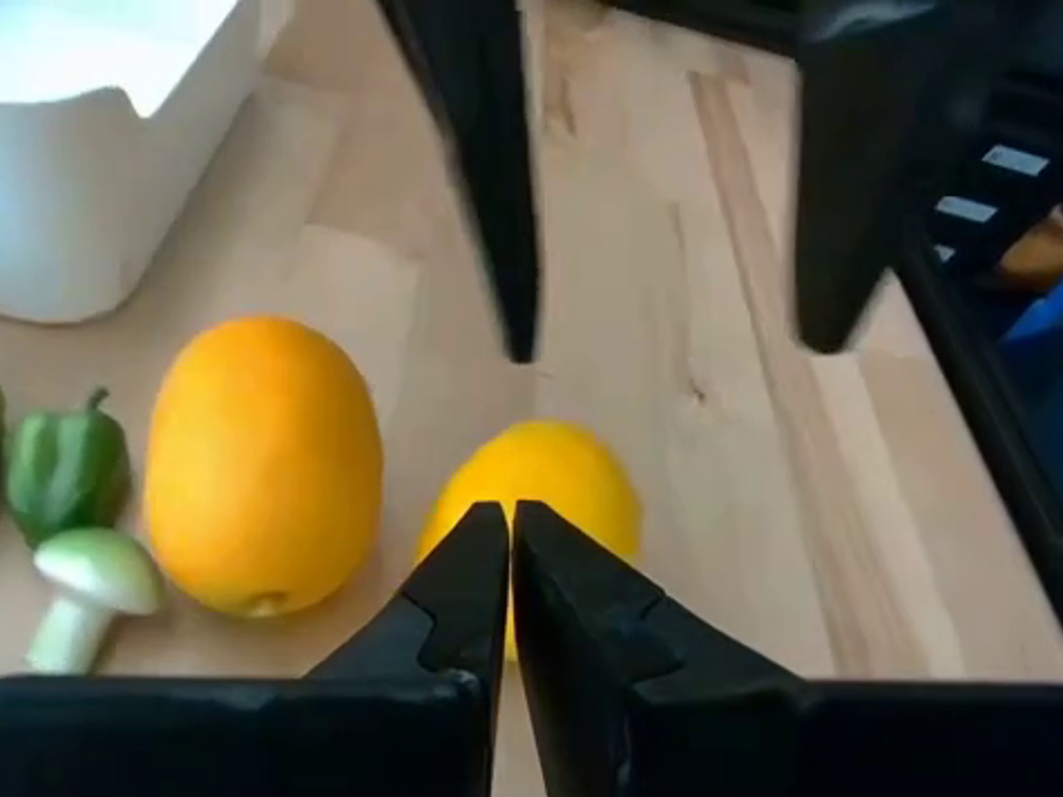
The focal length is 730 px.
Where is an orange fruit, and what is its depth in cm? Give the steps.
Position in the image: (550, 465)
Endpoints: (446, 489), (635, 491)
Size in pixels = sqrt((635 - 446)^2 + (491 - 489)^2) = 189 px
True size: about 4.8 cm
Distance = focal length * true size / size in pixels = 730 * 4.8 / 189 = 18.5 cm
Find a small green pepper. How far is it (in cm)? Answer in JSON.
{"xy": [68, 458], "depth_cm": 17.4}
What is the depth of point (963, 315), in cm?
34.0
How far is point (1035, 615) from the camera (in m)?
0.237
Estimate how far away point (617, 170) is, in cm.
35.7
